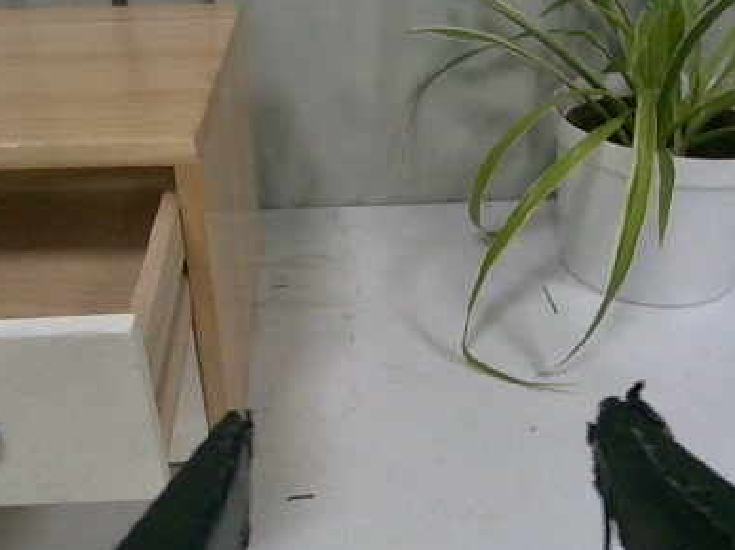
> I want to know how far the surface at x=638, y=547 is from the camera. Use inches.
3.6in from the camera.
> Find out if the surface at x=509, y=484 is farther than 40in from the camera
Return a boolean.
False
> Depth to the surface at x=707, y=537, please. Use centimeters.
Depth: 7.7cm.
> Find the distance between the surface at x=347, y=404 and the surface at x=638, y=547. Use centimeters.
The distance is about 41.7cm.
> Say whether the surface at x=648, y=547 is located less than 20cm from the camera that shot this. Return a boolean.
True
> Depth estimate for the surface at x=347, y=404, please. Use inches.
Around 19.7in.
